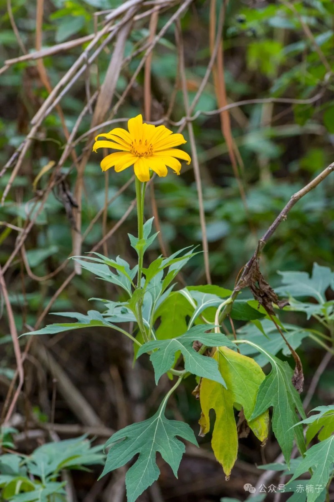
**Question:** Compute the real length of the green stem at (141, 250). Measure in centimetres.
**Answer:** about 15.7 centimetres

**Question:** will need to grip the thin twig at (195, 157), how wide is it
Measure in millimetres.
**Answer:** about 5 millimetres

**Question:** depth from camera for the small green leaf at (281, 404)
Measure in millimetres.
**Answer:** about 710 millimetres

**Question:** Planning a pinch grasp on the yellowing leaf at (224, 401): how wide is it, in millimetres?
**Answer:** about 65 millimetres

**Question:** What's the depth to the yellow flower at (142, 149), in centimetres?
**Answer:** about 72.3 centimetres

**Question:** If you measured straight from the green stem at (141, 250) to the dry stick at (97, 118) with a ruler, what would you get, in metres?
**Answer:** about 0.351 metres

